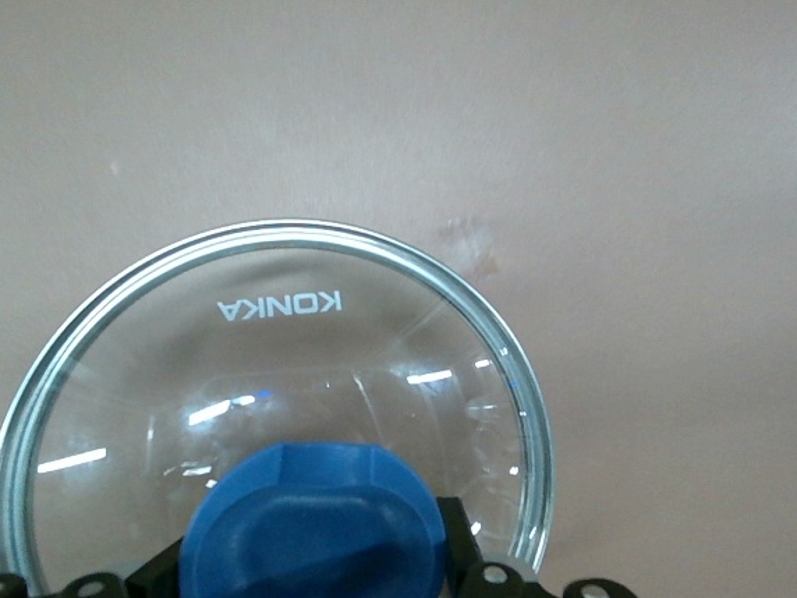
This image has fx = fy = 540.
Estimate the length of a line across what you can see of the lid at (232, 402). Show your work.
True size ≈ 15.4 cm
Edge pixels: (6, 414), (537, 388)
Size in the image = √((537 - 6)² + (414 - 388)²) = 532 px
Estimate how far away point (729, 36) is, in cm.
25.7
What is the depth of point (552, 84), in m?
0.25
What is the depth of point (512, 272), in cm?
25.7
